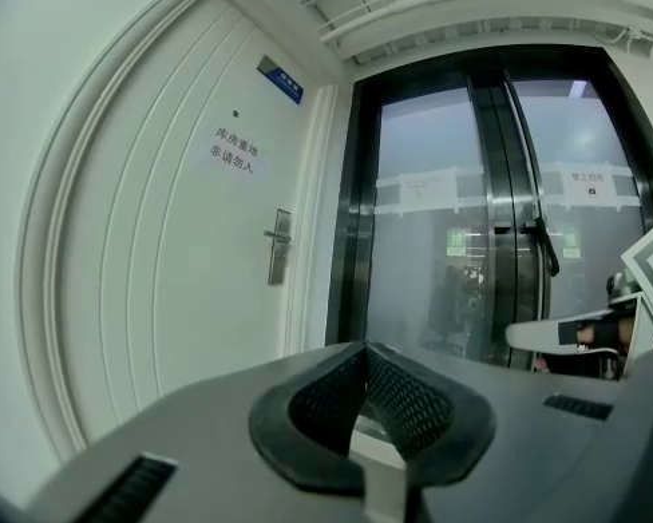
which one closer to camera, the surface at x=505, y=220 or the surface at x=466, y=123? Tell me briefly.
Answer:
Looks like the surface at x=505, y=220.
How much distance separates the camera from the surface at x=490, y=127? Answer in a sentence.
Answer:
The surface at x=490, y=127 sits about 28.1 inches away.
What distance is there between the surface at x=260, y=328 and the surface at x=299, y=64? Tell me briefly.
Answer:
roughly 52.5 inches
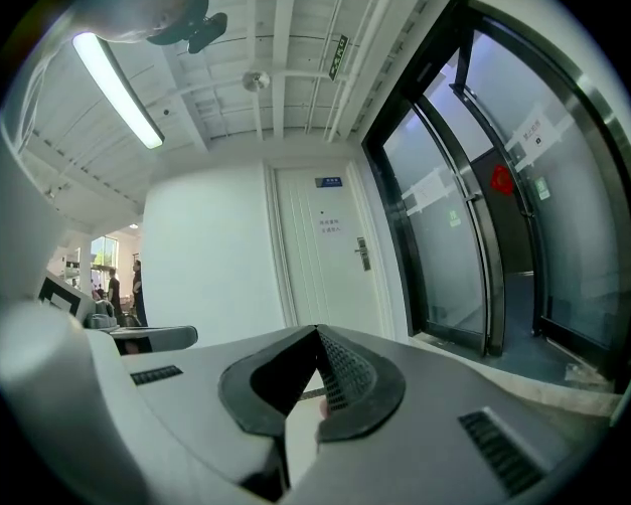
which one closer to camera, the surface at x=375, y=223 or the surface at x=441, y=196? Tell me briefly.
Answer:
Looks like the surface at x=441, y=196.
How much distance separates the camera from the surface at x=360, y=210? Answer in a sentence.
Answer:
The surface at x=360, y=210 sits about 57.8 inches away.
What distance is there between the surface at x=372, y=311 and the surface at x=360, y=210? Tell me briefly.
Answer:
roughly 39.6 inches
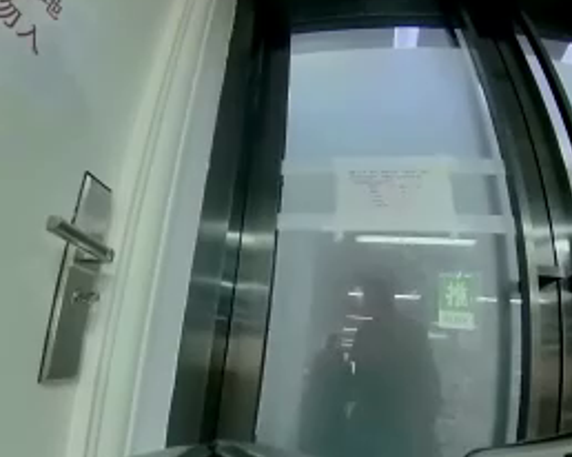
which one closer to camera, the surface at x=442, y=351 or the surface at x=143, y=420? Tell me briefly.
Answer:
Looks like the surface at x=143, y=420.
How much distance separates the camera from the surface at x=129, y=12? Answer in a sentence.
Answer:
The surface at x=129, y=12 sits about 22.6 inches away.
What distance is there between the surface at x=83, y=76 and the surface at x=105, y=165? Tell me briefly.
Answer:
roughly 5.9 inches
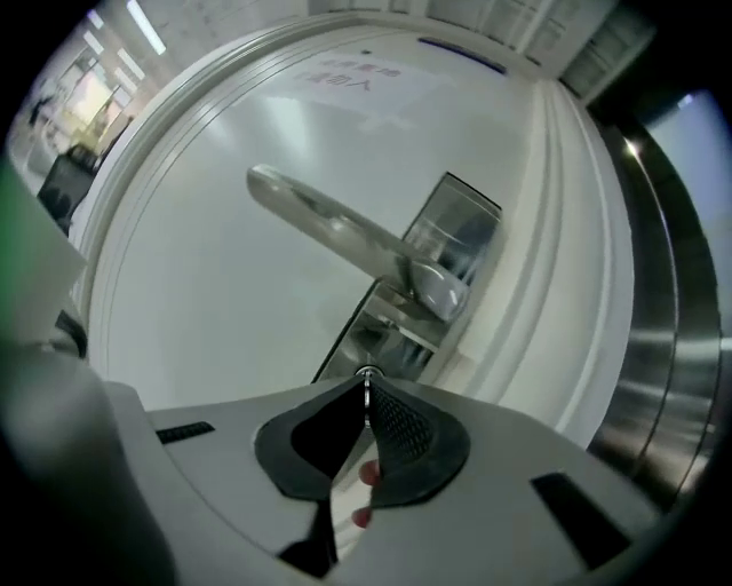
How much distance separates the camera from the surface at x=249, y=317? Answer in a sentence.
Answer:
The surface at x=249, y=317 sits about 5.3 inches away.
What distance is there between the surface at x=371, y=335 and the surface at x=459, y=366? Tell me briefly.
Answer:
roughly 2.7 inches
